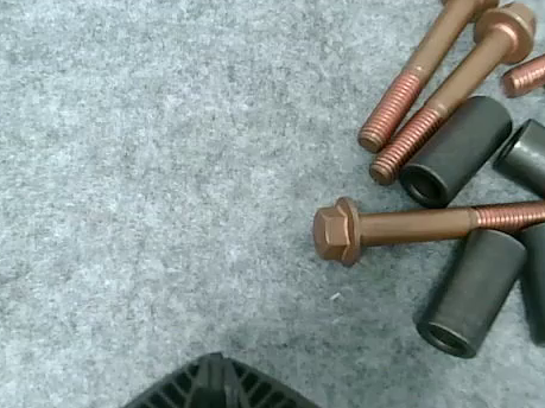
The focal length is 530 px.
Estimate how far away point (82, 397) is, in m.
0.15
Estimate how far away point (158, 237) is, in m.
0.17
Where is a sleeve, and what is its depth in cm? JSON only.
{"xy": [471, 292], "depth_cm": 14.7}
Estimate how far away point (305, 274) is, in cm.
16.3
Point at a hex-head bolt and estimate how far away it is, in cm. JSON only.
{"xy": [430, 223], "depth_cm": 15.8}
